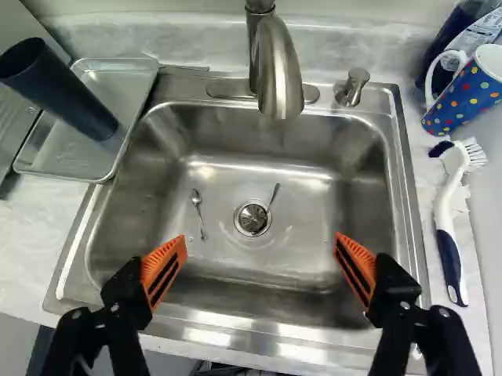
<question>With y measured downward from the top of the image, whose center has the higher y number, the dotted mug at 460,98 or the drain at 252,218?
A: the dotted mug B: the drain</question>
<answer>B</answer>
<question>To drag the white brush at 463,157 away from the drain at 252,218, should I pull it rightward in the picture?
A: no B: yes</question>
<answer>B</answer>
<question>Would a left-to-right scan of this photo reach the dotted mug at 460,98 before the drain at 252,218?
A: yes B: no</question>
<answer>B</answer>
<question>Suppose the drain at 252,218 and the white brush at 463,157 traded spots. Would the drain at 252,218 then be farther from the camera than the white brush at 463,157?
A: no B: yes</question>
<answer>A</answer>
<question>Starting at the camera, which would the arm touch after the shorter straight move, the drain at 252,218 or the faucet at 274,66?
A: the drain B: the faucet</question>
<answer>B</answer>
